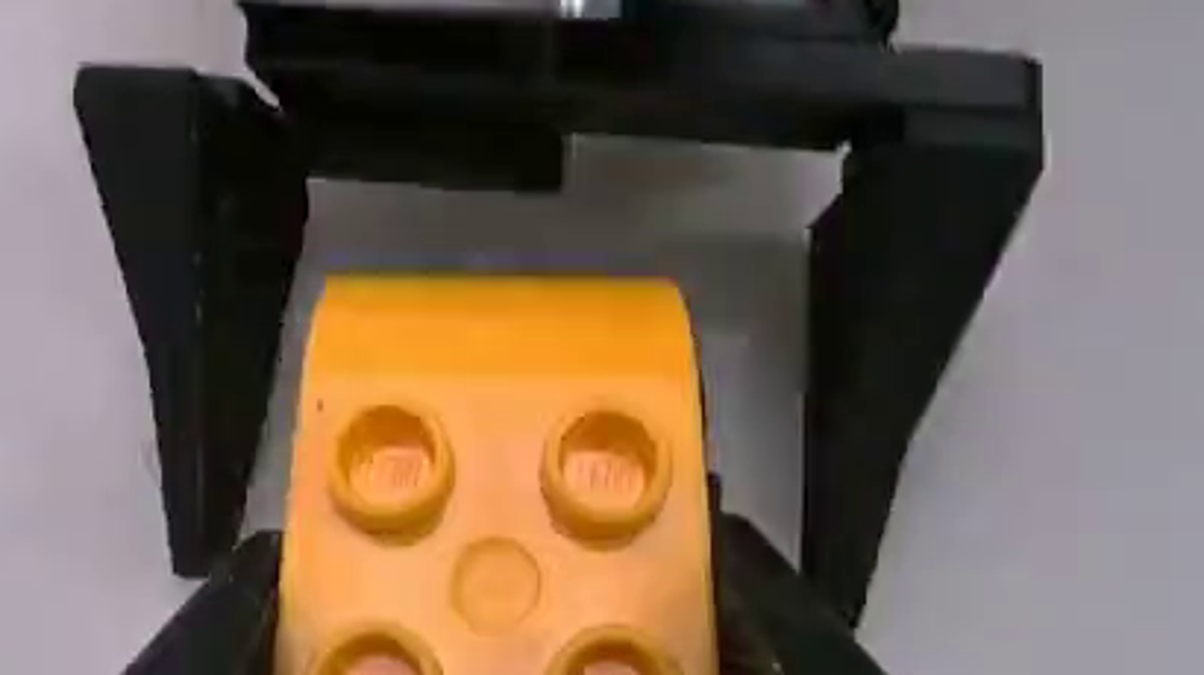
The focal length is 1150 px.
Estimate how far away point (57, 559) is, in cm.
19.9
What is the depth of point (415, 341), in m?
0.09
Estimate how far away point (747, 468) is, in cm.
19.8
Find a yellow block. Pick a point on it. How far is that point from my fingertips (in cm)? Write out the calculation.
Where the fingertips would meet: at (497, 585), depth ≈ 9.5 cm
Yellow block: at (497, 468), depth ≈ 8.6 cm
Ahead = object depth − fingertip depth = 8.6 − 9.5 = -0.9 cm
Right of the fingertips ≈ 0.0 cm
Down from the fingertips ≈ -1.2 cm
Distance = √(ahead² + right² + down²) = √((-0.9)² + 0.0² + (-1.2)²) = 1.5 cm
